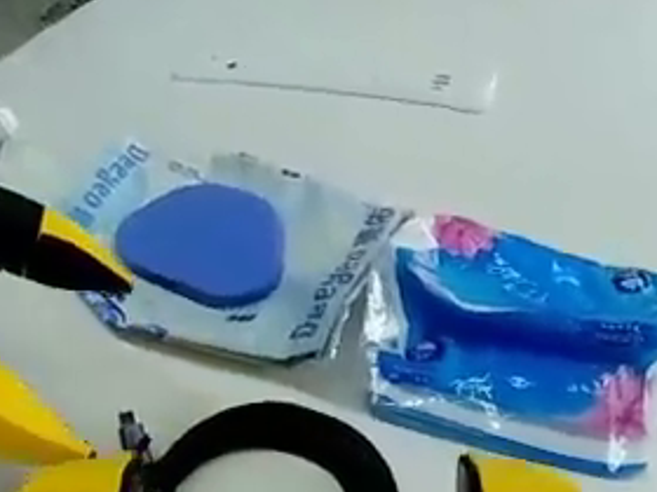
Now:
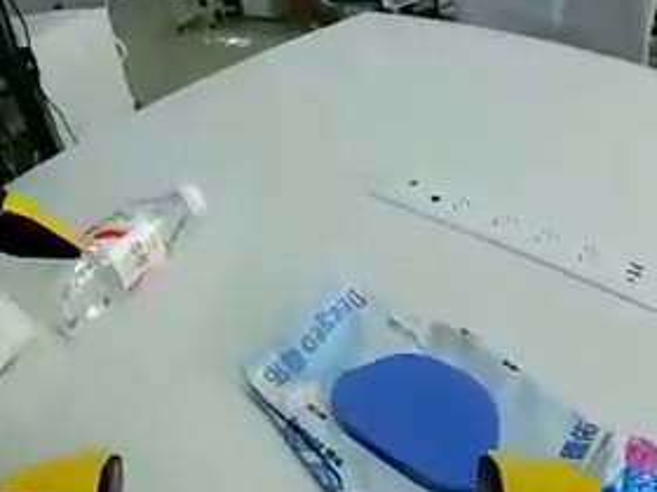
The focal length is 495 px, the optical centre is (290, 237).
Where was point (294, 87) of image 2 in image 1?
[117, 20]
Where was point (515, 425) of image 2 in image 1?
[300, 229]
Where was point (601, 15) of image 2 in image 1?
out of view
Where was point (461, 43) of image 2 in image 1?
out of view
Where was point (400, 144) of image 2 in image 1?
[205, 35]
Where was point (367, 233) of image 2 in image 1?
[165, 109]
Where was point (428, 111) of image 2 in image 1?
[238, 6]
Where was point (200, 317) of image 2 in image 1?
hidden
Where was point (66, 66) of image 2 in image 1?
out of view
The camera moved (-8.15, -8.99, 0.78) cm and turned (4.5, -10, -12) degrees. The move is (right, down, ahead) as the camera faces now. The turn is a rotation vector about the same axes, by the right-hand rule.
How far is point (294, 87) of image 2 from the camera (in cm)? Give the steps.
Same point in image 1: (117, 20)
Lens distortion: too large to triangulate
Depth ~ 72.8 cm
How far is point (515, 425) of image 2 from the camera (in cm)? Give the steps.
Same point in image 1: (300, 229)
Lens distortion: too large to triangulate
Depth ~ 25.3 cm
